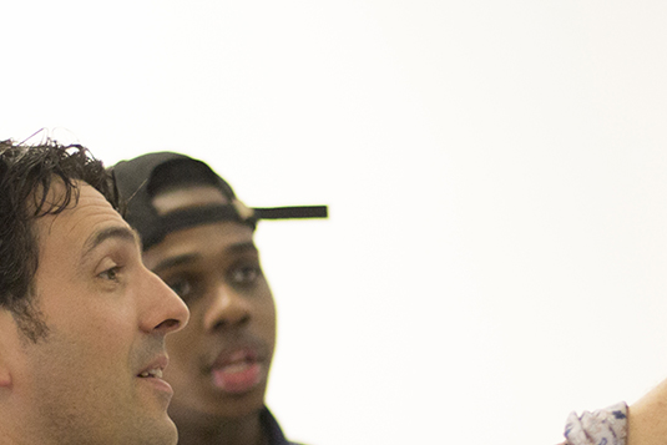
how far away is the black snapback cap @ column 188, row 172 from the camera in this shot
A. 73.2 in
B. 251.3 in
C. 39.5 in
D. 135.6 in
A. 73.2 in

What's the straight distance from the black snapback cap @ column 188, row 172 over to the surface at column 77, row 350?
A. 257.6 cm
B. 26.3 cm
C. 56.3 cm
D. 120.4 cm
C. 56.3 cm

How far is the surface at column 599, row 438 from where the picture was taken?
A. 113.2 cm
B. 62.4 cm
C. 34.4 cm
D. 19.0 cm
A. 113.2 cm

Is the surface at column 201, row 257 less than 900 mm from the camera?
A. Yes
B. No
B. No

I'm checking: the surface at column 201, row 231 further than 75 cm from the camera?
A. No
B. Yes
B. Yes

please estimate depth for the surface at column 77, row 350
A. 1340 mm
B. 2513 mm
A. 1340 mm

